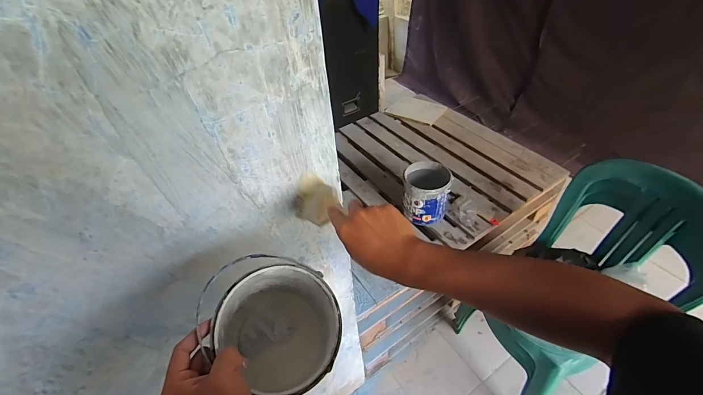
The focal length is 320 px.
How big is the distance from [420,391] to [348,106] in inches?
57.49

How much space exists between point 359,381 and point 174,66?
1399mm

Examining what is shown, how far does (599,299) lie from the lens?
0.298 m

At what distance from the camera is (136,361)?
0.566 m

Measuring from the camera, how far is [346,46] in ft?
5.138

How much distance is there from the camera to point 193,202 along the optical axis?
0.456 meters

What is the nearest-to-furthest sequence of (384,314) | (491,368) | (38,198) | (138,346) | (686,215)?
(38,198), (138,346), (686,215), (384,314), (491,368)

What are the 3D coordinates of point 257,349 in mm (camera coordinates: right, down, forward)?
(-152, 246, 514)

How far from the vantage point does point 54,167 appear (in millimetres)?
343

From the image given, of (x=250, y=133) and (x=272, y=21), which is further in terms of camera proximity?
(x=250, y=133)

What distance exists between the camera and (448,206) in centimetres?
134.1

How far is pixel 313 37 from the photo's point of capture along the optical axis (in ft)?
1.342

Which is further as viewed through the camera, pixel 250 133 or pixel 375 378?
pixel 375 378

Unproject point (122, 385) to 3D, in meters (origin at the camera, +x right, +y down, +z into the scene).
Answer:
(-0.430, 0.354, 0.597)

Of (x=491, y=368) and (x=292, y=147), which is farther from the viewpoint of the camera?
(x=491, y=368)

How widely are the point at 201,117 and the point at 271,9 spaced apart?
0.506 ft

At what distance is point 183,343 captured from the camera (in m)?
0.360

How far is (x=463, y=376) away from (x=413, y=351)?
236 mm

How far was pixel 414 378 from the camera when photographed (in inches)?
55.35

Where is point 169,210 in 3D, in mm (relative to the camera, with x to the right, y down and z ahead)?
(-254, 18, 443)

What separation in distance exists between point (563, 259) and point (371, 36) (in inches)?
51.49

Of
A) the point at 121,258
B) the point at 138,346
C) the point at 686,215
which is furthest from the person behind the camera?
the point at 686,215

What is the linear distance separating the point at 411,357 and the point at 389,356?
0.105 m
